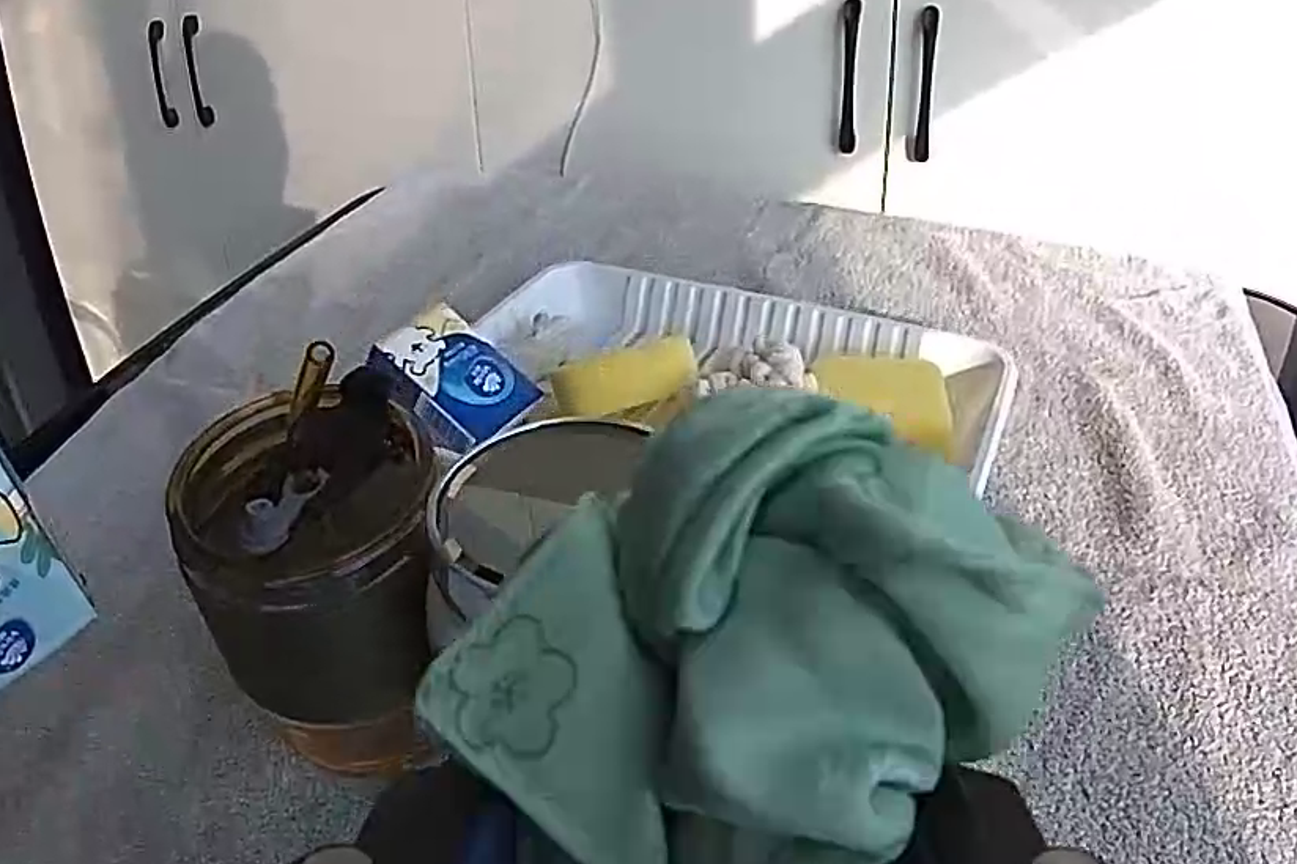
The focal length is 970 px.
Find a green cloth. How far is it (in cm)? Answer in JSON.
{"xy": [723, 686], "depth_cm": 8.6}
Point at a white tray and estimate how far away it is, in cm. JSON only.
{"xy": [575, 310], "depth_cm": 56.1}
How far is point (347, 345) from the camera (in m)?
0.555
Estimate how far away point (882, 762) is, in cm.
8.5
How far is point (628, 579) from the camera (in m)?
0.096
